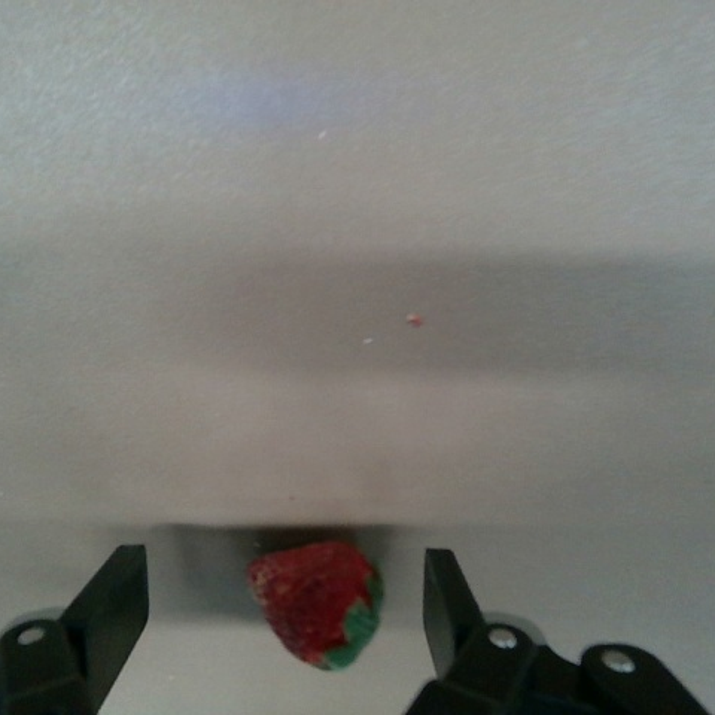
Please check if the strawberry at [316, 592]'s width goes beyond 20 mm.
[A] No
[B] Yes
B

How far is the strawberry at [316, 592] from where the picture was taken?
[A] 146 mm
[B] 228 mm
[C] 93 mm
A

